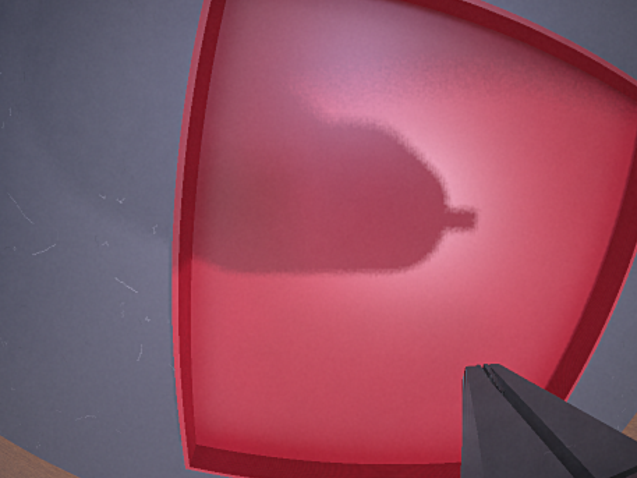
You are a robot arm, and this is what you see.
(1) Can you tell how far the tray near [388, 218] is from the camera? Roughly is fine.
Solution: 17 centimetres
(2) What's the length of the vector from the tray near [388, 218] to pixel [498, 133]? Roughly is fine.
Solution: 7 centimetres
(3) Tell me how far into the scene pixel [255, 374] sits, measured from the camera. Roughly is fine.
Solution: 20 centimetres
